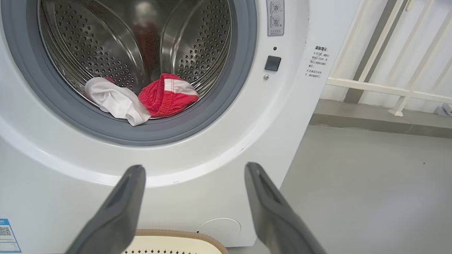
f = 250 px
<question>how big is the white garment at (112,97) lengthwise
No need to be exact.</question>
<answer>11 cm</answer>
<question>Give me the range from the camera to the red garment at (167,95). No need to be exact.</question>
<answer>46 cm</answer>
